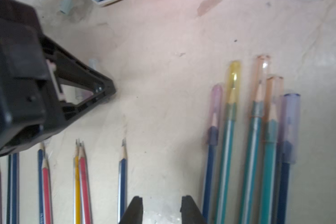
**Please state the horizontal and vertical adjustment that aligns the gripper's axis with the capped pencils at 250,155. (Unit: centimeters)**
right 6.7 cm, up 1.4 cm

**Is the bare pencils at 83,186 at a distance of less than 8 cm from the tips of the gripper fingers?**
no

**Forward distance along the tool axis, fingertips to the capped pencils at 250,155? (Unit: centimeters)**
3.1 cm

